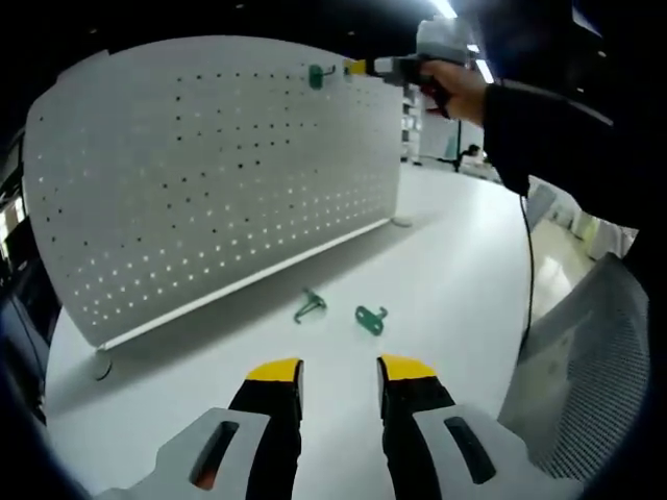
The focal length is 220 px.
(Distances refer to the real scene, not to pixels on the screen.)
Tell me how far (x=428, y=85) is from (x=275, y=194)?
27.7 centimetres

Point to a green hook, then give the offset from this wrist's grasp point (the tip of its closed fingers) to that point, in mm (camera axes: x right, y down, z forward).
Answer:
(316, 75), offset (-31, -332, 140)

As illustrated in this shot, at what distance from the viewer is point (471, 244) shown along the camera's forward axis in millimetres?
456

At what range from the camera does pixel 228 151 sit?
9.22 inches

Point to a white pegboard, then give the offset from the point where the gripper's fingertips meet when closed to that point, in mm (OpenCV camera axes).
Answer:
(208, 188), offset (-159, -134, 111)

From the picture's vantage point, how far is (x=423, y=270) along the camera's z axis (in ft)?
1.200

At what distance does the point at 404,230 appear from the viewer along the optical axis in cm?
51.4

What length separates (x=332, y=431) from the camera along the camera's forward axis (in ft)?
0.482

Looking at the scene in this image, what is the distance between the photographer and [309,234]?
1.271ft

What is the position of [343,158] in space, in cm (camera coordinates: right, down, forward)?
(1.0, -17.3, 37.6)

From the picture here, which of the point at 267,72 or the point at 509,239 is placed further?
the point at 509,239

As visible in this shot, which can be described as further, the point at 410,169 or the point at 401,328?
the point at 410,169

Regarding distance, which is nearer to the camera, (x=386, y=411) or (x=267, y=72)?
(x=386, y=411)

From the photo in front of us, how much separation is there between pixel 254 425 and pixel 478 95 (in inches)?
12.38

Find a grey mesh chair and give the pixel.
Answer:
[593, 385]

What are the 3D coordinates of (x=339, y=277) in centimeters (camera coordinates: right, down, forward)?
(0.2, 3.6, 34.9)

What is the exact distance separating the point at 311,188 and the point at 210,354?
0.943 ft

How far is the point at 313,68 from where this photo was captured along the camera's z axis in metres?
0.254

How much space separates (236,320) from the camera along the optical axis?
0.857 feet

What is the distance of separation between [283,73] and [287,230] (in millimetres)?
250

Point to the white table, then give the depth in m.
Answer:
(459, 260), 0.392 m
